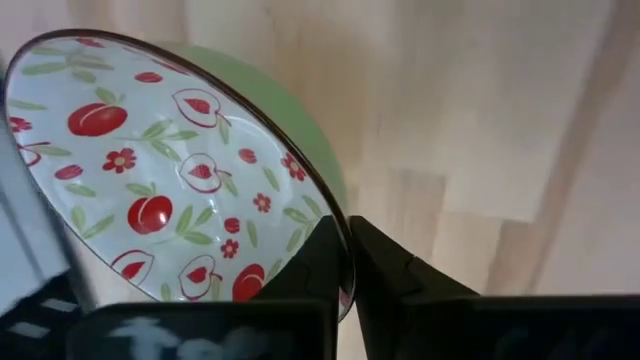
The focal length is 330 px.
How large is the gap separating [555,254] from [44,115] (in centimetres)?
23.9

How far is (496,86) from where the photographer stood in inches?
5.48

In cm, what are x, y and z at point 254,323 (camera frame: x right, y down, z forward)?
(-0.6, 1.5, 3.3)

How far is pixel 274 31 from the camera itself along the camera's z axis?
0.506 ft

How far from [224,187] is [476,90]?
0.120 m

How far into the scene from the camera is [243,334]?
0.033m

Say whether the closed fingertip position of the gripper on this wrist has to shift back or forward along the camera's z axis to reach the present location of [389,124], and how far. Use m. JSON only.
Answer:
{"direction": "forward", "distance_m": 0.050}

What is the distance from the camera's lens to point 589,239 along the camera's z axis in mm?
156

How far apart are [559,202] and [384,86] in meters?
0.100

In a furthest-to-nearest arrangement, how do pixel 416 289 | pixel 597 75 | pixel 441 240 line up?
pixel 441 240 → pixel 597 75 → pixel 416 289

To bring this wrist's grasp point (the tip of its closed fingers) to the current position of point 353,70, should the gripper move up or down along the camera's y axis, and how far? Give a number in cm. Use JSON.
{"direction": "up", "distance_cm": 7.0}

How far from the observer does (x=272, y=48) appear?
15.8 centimetres

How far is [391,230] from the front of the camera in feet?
0.603

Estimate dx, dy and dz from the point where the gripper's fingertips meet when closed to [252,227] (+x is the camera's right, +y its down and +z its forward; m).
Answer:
(-0.040, 0.003, 0.035)

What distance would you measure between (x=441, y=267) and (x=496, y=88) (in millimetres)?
101

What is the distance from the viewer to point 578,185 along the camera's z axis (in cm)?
14.7

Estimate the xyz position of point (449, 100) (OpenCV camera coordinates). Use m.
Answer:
(0.059, -0.036, 0.147)

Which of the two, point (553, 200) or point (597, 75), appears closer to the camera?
point (597, 75)

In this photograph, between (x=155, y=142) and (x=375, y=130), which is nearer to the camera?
(x=155, y=142)

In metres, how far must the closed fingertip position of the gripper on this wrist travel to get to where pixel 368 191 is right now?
0.071

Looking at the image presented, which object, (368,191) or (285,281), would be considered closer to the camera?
(285,281)

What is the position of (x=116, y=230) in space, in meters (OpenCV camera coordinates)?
(-0.089, 0.022, 0.143)

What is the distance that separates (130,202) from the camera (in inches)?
5.66

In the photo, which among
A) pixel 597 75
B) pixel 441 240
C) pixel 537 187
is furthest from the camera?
pixel 441 240

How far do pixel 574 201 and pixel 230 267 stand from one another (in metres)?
0.162

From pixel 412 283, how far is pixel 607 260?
15.8 centimetres

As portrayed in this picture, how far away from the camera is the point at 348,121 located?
0.164 m
